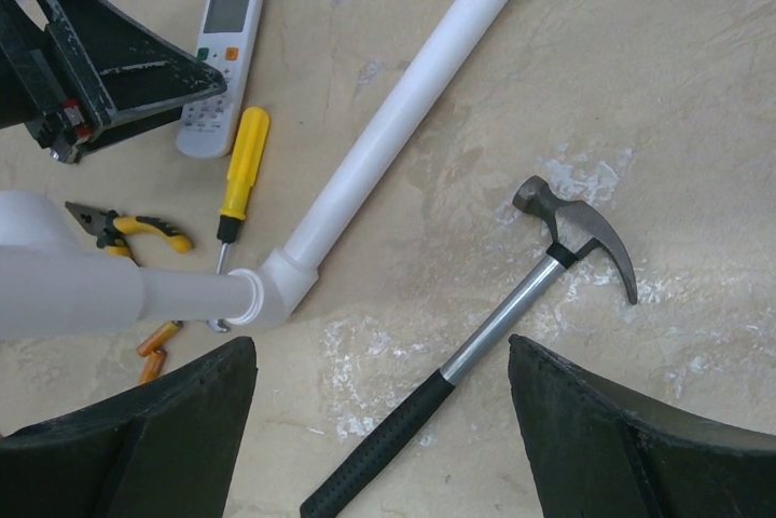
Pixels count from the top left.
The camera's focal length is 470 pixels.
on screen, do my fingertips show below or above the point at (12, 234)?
below
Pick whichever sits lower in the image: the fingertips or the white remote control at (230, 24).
the fingertips
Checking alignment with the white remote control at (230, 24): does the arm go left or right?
left
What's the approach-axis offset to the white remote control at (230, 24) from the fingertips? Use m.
0.282 m
